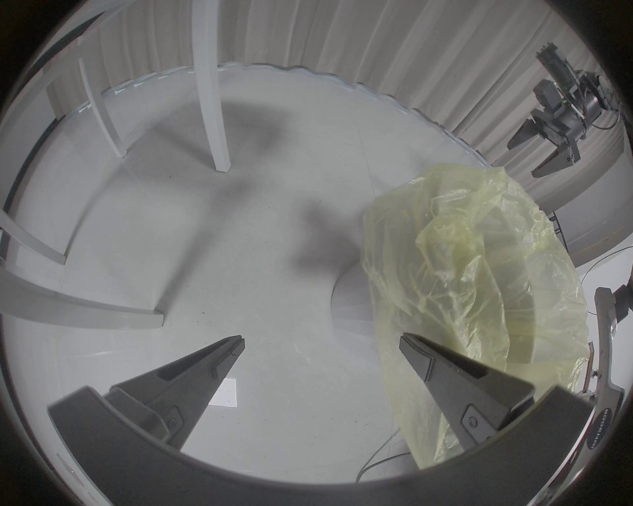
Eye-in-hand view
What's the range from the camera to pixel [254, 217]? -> 31.8 centimetres
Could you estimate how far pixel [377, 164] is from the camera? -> 48.3 centimetres
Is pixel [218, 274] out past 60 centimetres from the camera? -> no
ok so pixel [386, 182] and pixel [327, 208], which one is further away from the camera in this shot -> pixel [386, 182]
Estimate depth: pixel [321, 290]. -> 30.5 centimetres
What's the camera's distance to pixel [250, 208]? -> 32.3 centimetres
